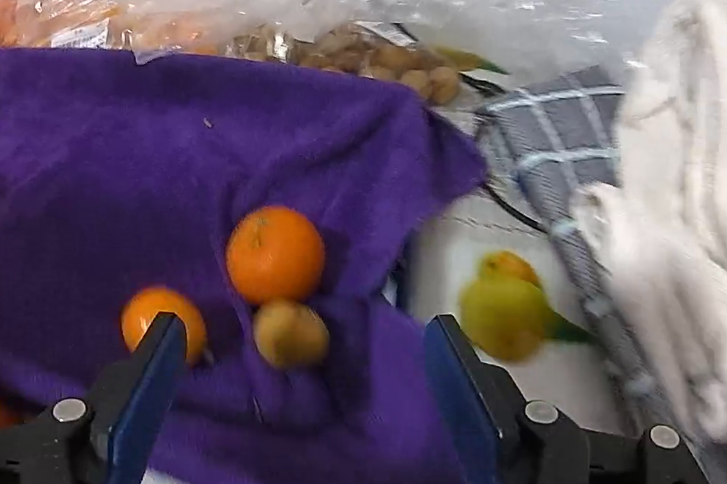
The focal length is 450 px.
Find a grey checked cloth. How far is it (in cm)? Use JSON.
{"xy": [553, 133], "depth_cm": 22.8}
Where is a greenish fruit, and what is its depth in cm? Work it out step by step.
Pixel: (292, 331)
Endpoints: (253, 335), (328, 335)
Apparent size = 328 - 253 = 75 px
True size ~ 2.9 cm
Depth = focal length * true size / apparent size = 450 * 2.9 / 75 = 17.4 cm
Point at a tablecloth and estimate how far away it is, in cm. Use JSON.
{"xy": [509, 309], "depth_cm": 20.0}
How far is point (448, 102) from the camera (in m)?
0.29
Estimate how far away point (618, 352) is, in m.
0.16
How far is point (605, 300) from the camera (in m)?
0.17
